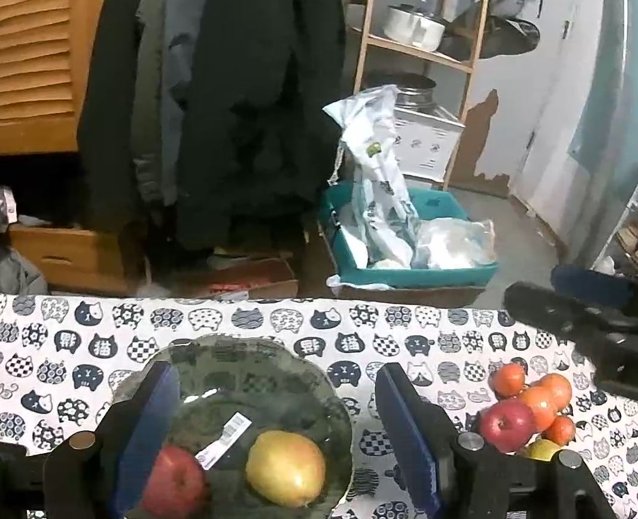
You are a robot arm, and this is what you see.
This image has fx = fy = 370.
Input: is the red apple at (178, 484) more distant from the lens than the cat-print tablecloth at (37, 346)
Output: no
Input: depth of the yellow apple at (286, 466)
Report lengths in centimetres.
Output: 27.8 centimetres
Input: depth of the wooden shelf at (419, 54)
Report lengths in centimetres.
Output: 73.2 centimetres
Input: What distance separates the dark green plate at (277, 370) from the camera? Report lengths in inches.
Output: 15.4 inches
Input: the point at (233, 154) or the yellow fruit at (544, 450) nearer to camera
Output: the yellow fruit at (544, 450)
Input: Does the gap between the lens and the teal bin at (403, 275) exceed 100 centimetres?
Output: no
